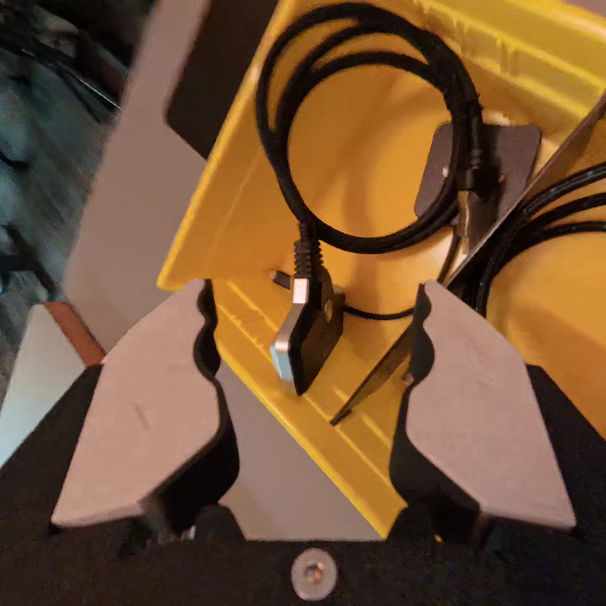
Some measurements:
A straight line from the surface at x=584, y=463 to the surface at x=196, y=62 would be 41 centimetres long.
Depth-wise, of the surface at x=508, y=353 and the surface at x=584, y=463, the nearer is the surface at x=584, y=463.
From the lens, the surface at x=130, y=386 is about 8 centimetres away.
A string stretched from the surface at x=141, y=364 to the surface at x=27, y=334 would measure 55 centimetres.
